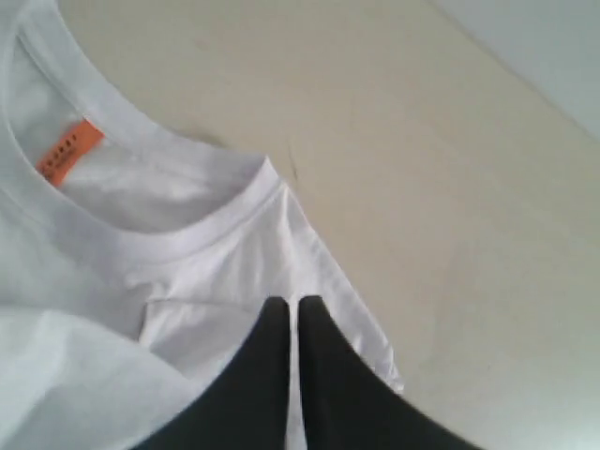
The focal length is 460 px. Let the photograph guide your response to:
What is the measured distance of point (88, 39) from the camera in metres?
0.27

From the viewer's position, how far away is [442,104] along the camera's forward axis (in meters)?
0.40

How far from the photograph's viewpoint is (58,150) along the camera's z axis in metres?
0.25

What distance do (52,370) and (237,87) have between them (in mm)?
195

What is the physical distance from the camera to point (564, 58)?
0.43 metres

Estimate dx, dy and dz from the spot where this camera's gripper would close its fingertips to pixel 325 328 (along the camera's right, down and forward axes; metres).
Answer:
(0.004, -0.008, -0.023)

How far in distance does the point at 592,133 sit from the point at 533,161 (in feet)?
0.35

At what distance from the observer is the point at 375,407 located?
2.75 inches

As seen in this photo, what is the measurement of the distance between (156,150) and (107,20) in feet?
0.26

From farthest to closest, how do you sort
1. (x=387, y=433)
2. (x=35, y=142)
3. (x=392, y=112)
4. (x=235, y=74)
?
(x=392, y=112)
(x=235, y=74)
(x=35, y=142)
(x=387, y=433)

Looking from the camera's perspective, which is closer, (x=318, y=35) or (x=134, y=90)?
(x=134, y=90)

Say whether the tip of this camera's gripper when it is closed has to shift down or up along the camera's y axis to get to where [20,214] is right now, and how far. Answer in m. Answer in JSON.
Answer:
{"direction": "up", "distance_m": 0.029}

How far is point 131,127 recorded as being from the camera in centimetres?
26.9

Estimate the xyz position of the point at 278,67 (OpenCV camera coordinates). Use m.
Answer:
(-0.013, -0.097, 0.326)

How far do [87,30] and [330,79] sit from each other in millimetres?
166

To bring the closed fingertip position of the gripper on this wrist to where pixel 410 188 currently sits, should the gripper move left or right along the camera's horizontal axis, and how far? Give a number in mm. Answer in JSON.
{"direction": "right", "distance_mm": 88}

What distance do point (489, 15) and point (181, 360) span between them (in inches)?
14.78

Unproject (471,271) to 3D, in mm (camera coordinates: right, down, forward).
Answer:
(143, 54, 383)

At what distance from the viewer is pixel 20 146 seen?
239 millimetres

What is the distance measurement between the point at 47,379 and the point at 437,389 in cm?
25.8

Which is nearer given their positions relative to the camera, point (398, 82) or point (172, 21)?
point (172, 21)

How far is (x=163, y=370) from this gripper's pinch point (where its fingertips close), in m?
0.16

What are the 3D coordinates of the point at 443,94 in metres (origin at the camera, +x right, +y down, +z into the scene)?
(0.127, -0.097, 0.405)

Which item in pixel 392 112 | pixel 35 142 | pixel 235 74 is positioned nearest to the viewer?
pixel 35 142

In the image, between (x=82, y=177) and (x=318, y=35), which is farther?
(x=318, y=35)

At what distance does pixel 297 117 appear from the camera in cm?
32.9

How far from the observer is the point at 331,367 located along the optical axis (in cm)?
8.2
